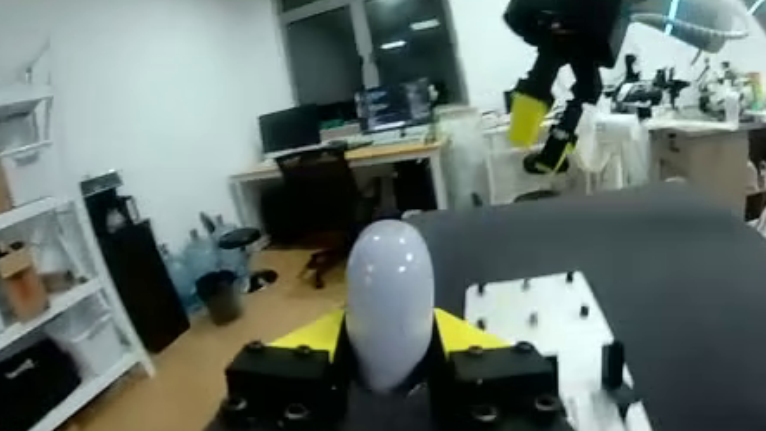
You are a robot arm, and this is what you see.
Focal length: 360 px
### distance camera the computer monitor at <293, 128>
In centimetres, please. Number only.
288.6

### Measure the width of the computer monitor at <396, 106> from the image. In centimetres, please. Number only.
30.6

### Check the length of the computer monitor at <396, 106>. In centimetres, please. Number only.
52.4

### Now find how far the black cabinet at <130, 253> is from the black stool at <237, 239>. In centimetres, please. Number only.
76.6

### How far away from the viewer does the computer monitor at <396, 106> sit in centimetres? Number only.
261.4

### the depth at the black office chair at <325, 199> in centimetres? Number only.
211.2

